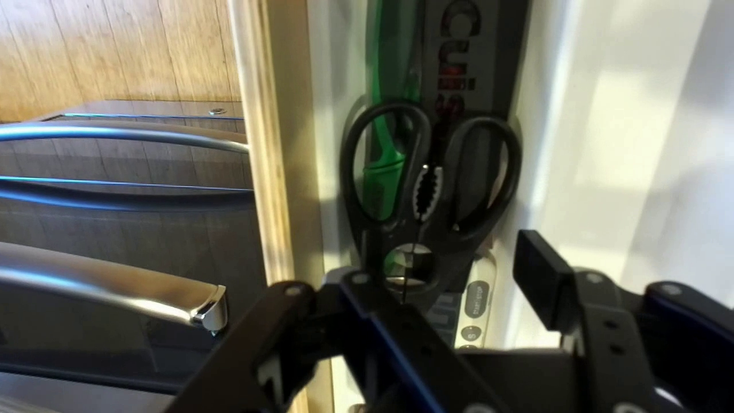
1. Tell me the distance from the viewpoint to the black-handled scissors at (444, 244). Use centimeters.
approx. 20.8 centimeters
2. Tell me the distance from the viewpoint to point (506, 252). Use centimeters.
approx. 21.2 centimeters
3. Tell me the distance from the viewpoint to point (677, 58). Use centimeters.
approx. 18.6 centimeters
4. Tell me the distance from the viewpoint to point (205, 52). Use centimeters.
approx. 92.2 centimeters
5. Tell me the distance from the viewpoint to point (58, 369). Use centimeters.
approx. 28.0 centimeters
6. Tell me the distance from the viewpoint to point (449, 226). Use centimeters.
approx. 20.7 centimeters
